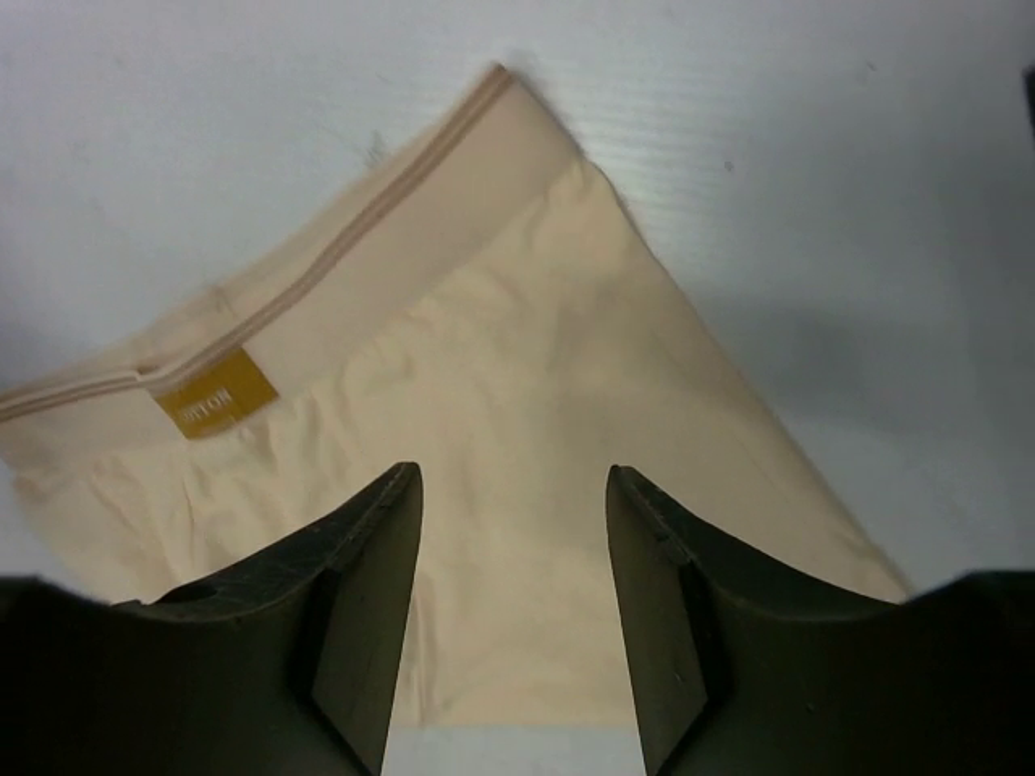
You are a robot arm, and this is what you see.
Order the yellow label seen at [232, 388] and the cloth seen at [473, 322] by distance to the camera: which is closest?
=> cloth
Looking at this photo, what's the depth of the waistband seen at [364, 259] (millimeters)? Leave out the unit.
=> 220
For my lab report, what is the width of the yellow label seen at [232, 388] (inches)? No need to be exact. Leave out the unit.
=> 1
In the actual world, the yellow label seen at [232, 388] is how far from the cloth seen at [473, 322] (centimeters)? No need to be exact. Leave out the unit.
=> 11
